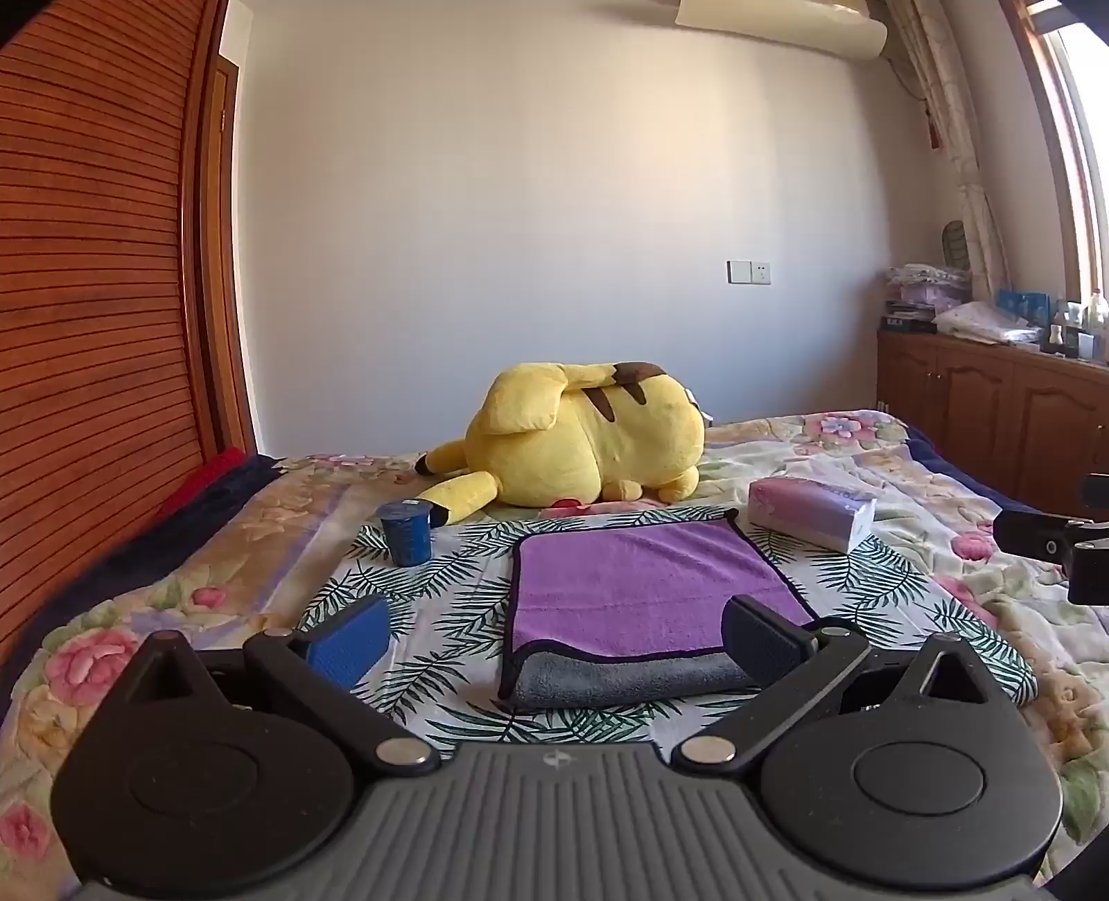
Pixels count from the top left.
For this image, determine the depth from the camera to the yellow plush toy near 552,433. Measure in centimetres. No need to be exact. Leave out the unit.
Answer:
75
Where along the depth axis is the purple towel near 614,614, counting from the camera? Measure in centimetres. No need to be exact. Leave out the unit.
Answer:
46
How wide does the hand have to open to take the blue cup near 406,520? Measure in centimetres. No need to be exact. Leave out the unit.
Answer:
5
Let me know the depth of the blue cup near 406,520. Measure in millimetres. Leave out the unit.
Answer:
558
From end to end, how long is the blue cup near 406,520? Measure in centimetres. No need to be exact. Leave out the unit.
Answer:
8
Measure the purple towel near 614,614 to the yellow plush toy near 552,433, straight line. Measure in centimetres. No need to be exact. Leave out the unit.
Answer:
36
